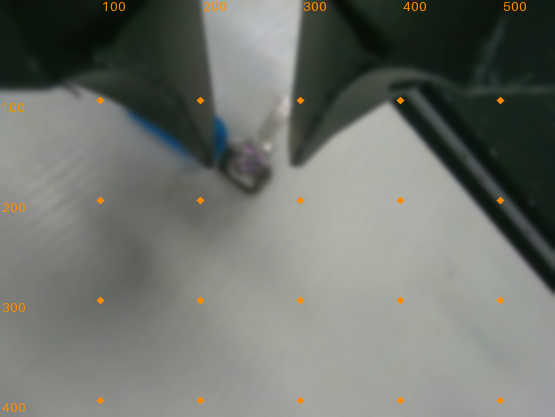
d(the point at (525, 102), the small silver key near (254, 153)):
192 millimeters
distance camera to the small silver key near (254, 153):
174 millimeters
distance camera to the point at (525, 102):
252 millimeters
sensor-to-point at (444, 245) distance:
207 millimeters
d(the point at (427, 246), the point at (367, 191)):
44 millimeters
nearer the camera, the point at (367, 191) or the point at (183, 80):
The point at (183, 80)
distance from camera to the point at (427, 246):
202 millimeters
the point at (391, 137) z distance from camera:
205 millimeters
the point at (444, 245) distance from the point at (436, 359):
59 millimeters
